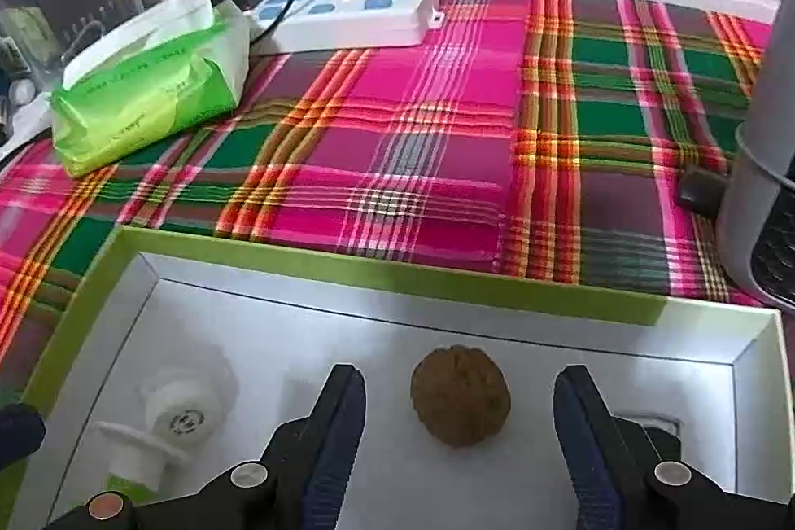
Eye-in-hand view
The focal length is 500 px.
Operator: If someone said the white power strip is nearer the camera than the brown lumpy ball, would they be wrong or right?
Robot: wrong
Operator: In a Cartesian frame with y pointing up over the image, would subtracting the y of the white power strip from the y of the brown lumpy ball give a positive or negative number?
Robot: negative
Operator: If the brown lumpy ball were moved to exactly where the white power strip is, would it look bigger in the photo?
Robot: no
